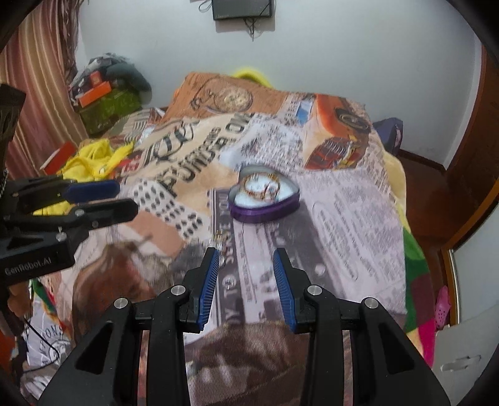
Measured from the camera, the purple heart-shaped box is 10 inches away.
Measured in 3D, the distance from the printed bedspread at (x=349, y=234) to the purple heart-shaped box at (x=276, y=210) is 4 inches.
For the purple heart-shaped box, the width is 4 inches.
